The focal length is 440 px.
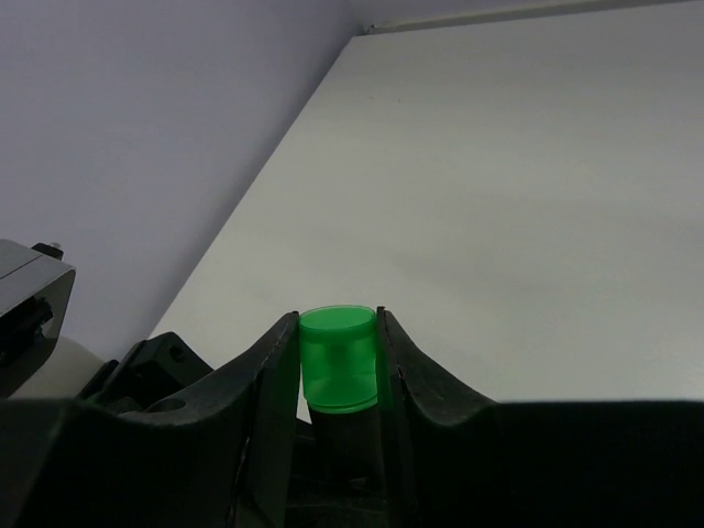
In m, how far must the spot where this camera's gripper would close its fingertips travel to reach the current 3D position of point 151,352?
0.074

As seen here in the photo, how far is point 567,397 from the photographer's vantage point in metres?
0.303

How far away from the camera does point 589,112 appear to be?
40.0cm

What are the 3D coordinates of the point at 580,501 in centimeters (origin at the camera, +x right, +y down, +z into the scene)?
(1.5, 1.6, 2.9)

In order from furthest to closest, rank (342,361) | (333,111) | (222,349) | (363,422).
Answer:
(333,111), (222,349), (363,422), (342,361)

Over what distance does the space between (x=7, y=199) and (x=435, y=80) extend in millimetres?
508

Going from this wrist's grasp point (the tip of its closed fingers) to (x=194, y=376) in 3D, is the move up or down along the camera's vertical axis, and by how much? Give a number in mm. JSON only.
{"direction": "down", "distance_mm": 24}

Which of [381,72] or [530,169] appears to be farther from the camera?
[381,72]

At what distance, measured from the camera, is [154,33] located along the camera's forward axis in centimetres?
52.2

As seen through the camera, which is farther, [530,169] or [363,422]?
[530,169]

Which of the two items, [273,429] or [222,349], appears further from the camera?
[222,349]

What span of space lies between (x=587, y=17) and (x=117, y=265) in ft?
2.075

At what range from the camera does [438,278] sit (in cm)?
40.0

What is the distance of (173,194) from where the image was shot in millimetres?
598

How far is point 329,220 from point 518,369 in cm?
27.4

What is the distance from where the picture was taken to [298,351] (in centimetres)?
12.7

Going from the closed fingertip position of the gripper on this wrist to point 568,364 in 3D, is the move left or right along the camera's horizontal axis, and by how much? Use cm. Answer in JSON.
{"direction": "right", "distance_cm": 16.0}

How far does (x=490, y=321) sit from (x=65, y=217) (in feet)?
1.621

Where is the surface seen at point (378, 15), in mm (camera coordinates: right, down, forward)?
(39, -396, 680)

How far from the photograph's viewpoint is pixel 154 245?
0.602 metres

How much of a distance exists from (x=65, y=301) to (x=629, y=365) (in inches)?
12.86

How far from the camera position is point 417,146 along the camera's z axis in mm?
494

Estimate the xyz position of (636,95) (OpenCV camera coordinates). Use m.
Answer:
(0.251, -0.153, 0.383)

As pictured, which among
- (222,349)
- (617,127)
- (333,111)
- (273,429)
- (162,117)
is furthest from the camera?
(333,111)

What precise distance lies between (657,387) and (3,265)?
1.136 feet

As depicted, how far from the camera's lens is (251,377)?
0.089 metres

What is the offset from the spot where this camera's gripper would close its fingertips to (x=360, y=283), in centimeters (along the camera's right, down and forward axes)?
(1.1, -0.3, 29.6)
